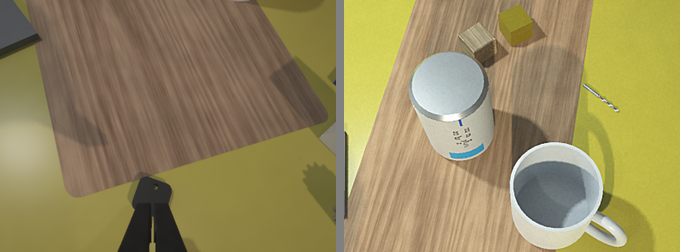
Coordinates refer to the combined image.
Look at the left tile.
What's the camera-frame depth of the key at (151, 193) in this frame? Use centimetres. Roughly 18.1 cm.
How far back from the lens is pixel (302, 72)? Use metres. Around 0.255 m.
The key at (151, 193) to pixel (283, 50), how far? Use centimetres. I get 18.9 cm.
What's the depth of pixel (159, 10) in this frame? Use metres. Somewhere near 0.256 m.
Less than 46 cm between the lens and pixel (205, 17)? Yes.
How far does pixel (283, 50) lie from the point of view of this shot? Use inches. 10.3 in from the camera.
